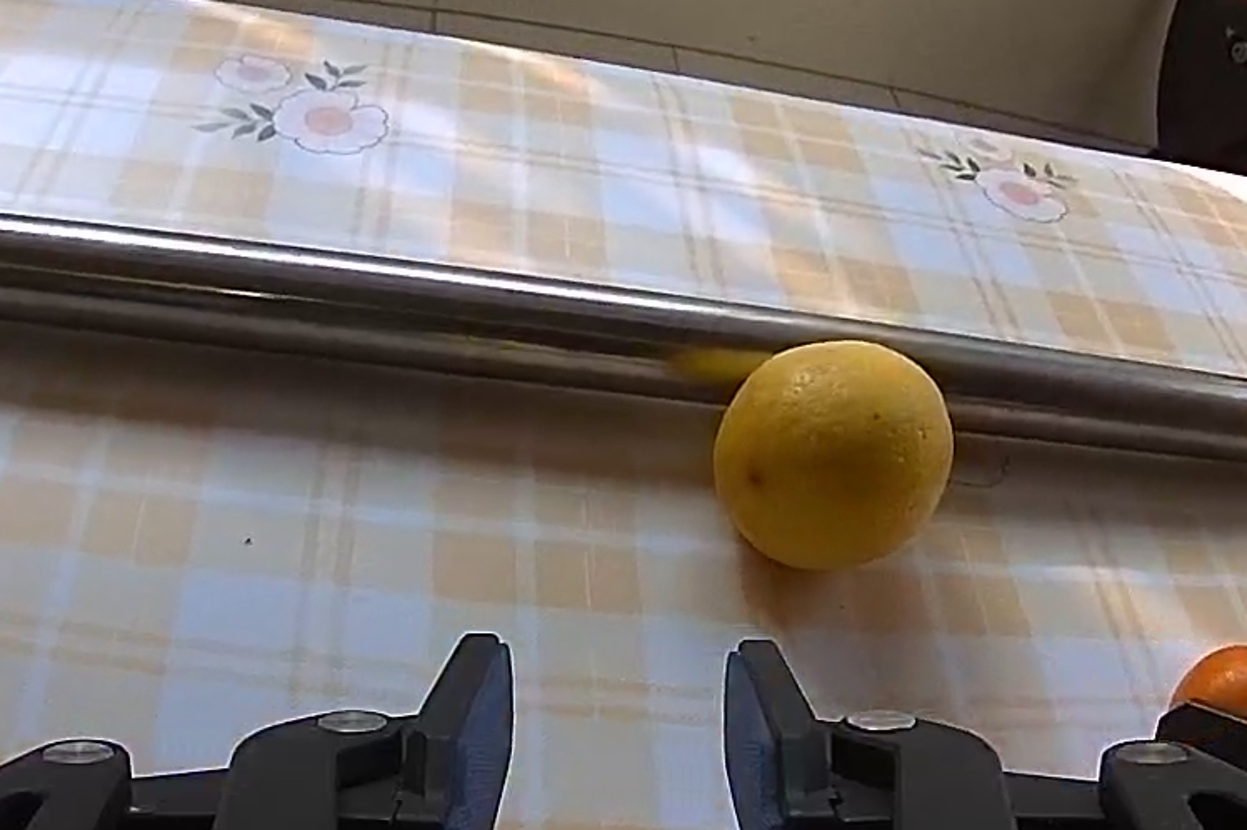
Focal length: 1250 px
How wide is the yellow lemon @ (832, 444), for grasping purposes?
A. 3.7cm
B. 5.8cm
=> B.
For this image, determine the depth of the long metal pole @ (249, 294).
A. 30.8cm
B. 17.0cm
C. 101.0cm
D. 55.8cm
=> A.
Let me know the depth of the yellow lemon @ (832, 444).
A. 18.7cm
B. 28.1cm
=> B.
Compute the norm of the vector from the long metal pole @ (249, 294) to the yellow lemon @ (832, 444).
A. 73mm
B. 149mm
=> B.
